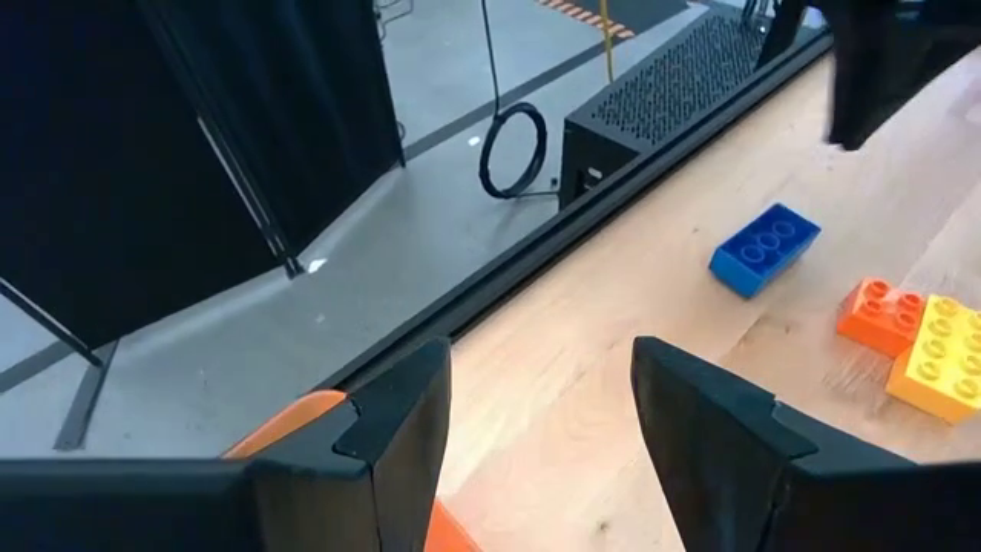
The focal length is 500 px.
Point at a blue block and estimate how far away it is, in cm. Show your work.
Pixel: (754, 255)
Endpoints: (746, 227), (782, 269)
Size in pixels = √((782 − 746)² + (269 − 227)²) = 55 px
Physical size ≈ 3.3 cm
Distance = focal length × physical size ÷ size in pixels = 500 × 3.3 ÷ 55 = 30.0 cm
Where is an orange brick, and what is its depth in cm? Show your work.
Pixel: (880, 319)
Endpoints: (869, 346), (893, 288)
Size in pixels = √((893 − 869)² + (346 − 288)²) = 63 px
Physical size ≈ 3.6 cm
Distance = focal length × physical size ÷ size in pixels = 500 × 3.6 ÷ 63 = 28.6 cm
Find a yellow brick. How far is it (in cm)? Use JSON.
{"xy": [935, 376], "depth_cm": 24.3}
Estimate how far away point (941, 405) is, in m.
0.245
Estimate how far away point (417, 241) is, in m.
1.450
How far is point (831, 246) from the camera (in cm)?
32.5
